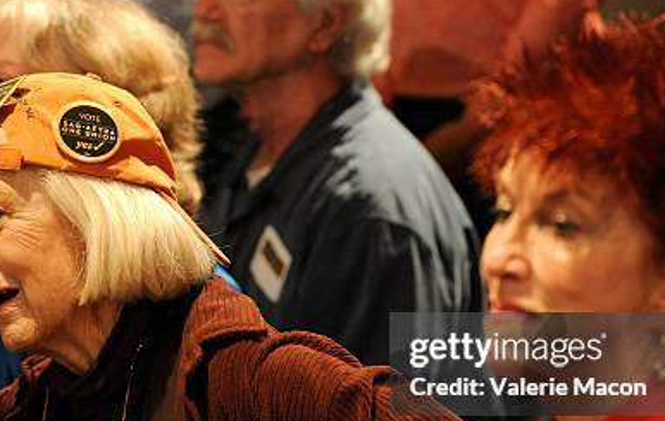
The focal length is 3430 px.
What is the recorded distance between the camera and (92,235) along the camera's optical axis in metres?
4.18

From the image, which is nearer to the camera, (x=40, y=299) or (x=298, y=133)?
(x=40, y=299)

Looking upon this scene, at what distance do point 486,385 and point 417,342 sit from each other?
1.46 feet

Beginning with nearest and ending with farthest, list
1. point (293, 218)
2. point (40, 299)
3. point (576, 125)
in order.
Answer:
point (576, 125)
point (40, 299)
point (293, 218)

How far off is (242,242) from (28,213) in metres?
1.60

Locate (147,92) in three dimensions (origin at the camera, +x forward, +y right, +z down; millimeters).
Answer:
(5372, -290, -185)

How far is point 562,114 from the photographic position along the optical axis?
11.2 feet

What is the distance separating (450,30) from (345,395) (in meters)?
2.19

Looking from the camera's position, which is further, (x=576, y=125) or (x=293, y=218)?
(x=293, y=218)

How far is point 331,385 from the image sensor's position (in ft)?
13.1

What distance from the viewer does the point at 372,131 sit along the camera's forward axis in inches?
227

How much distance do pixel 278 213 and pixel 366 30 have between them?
19.3 inches

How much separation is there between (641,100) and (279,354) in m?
0.89

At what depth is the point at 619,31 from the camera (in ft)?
11.5

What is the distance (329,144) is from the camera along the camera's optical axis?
581 cm

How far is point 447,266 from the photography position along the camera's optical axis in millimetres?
5443

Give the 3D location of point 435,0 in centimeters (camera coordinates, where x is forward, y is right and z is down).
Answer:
(619, 18, -38)

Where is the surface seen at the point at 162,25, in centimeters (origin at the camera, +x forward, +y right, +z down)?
(566, -28, -31)

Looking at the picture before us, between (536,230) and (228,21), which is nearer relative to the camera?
(536,230)

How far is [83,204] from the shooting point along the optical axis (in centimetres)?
421

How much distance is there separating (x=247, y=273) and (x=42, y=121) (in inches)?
57.6

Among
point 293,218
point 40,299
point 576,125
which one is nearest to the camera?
point 576,125

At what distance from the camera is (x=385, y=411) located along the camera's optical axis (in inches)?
155
